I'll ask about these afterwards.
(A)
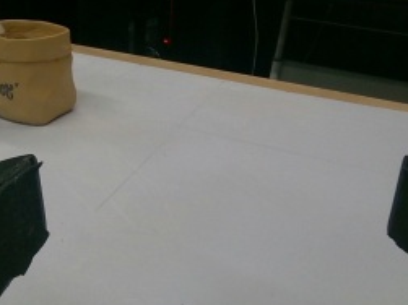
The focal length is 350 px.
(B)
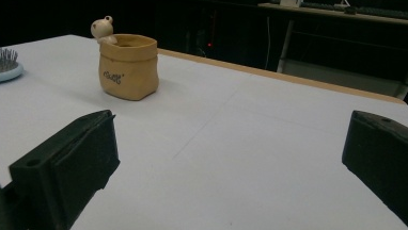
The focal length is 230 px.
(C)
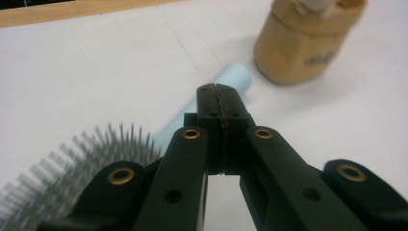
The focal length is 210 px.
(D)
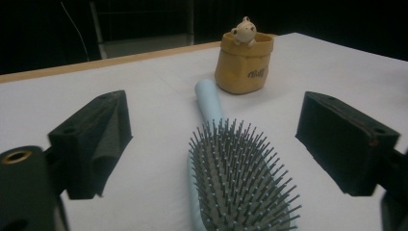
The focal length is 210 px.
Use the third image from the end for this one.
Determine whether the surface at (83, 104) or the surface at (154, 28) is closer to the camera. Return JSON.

{"answer": "surface at (83, 104)"}

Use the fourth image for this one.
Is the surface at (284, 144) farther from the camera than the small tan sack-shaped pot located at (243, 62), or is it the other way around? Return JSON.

{"answer": "small tan sack-shaped pot located at (243, 62)"}

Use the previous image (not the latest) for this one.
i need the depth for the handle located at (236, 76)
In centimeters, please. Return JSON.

{"answer_cm": 18.9}

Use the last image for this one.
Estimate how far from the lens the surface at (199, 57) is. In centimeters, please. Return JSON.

{"answer_cm": 46.2}

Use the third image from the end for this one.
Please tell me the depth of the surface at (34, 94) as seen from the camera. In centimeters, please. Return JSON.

{"answer_cm": 33.1}

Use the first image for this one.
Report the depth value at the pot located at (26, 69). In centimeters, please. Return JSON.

{"answer_cm": 28.3}

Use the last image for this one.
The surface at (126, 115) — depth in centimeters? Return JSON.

{"answer_cm": 9.5}

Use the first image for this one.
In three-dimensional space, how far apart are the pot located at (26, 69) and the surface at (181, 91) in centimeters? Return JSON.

{"answer_cm": 17.4}

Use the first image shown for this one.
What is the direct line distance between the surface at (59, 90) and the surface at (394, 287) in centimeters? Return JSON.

{"answer_cm": 28.8}

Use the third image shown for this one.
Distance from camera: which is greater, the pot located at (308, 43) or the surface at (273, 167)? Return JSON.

{"answer": "pot located at (308, 43)"}

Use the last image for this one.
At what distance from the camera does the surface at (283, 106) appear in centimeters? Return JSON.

{"answer_cm": 30.0}

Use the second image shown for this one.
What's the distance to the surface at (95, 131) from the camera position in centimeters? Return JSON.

{"answer_cm": 7.7}

